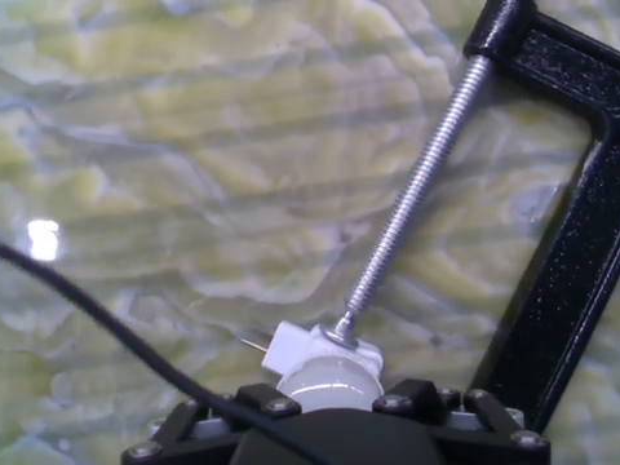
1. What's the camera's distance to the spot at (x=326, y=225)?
33.7 cm
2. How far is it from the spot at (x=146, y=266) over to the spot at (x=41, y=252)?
6.2 cm
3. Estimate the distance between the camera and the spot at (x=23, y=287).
35.3 cm
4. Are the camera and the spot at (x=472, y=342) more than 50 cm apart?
no
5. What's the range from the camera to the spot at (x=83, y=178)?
35.0 cm
